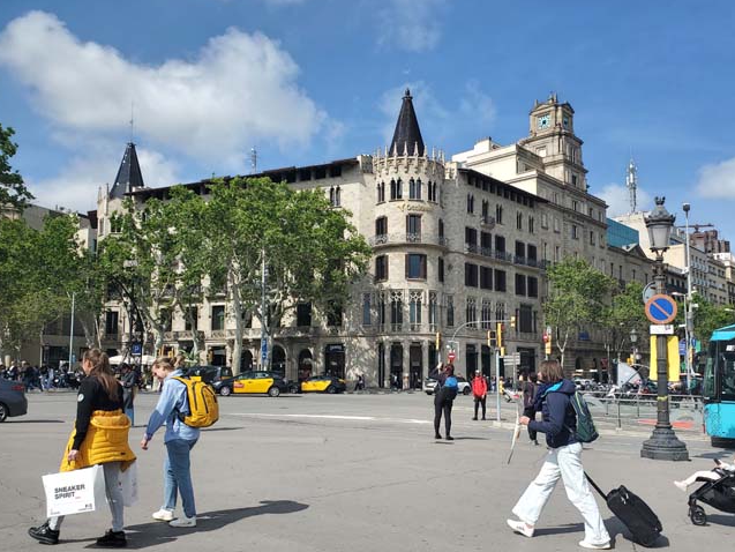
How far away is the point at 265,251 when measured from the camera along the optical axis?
48.5 metres

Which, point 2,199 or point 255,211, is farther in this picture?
point 255,211

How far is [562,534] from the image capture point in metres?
7.01

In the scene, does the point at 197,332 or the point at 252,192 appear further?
the point at 197,332

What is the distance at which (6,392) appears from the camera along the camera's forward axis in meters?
19.3

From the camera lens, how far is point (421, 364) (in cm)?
5633

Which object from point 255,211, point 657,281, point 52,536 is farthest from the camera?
point 255,211

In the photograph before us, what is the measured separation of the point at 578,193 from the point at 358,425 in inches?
2387

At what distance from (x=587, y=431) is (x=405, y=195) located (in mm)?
51046

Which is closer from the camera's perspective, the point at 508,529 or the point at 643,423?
the point at 508,529

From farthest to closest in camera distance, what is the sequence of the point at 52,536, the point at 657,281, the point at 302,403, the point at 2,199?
the point at 2,199 > the point at 302,403 > the point at 657,281 > the point at 52,536

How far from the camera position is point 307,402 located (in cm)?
3369

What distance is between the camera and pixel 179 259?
56061 millimetres

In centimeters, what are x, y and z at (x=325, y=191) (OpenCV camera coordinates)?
(-352, -721, 6074)

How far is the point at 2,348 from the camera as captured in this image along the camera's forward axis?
5217cm

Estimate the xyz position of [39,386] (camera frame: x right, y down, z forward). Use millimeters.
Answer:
(-20460, 6888, 44968)

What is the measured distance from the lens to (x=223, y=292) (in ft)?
207

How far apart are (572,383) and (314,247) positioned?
4292 cm

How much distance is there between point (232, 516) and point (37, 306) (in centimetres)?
4533

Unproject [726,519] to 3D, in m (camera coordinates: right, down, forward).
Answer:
(4.04, 2.74, 7.87)

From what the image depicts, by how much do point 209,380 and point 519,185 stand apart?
135 feet

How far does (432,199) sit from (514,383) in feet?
57.5

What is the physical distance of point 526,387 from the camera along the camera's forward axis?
1796cm
